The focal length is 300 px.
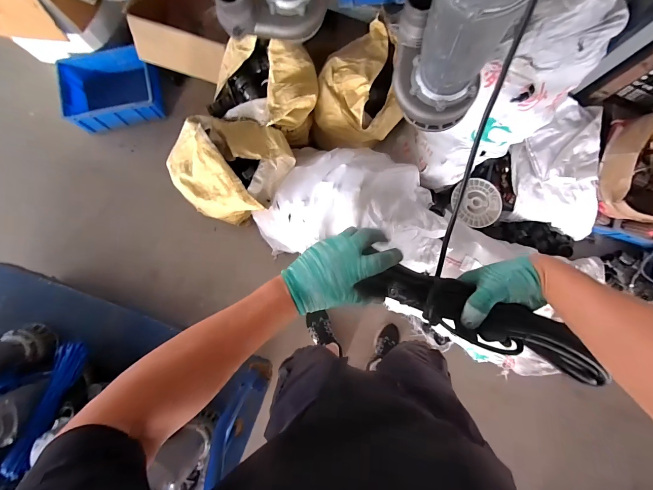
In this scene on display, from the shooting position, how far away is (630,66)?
105.4cm

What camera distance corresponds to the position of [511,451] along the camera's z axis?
6.014 ft

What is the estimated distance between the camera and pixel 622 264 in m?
1.41

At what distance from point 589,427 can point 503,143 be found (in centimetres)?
152.2

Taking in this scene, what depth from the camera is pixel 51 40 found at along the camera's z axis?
4.222ft

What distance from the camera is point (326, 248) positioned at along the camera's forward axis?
1.317 feet

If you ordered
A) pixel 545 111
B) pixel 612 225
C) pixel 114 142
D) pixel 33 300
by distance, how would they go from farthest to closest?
pixel 114 142
pixel 612 225
pixel 33 300
pixel 545 111

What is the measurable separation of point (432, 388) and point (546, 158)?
1153 mm

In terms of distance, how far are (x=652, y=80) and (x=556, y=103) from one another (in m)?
0.66

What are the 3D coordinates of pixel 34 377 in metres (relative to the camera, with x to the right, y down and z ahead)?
(-1.041, 0.473, 1.059)

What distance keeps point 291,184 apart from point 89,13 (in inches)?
45.59

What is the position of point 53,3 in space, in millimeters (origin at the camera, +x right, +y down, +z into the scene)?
(-1051, -928, 1141)

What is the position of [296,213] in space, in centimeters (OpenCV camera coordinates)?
(-10.0, -10.3, 98.1)

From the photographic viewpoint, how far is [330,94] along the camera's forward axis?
3.470ft

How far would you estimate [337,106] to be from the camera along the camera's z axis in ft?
3.41

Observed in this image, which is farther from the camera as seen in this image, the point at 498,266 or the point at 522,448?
the point at 522,448

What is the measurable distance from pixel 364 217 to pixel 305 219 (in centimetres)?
20.6

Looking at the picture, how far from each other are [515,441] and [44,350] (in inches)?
96.08

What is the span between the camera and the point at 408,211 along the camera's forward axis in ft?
2.80

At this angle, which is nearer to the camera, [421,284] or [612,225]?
[421,284]

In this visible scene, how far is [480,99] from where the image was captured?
0.87m

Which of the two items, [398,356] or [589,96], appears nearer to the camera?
[398,356]

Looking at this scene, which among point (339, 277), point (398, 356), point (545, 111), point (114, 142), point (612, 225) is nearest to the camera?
point (339, 277)
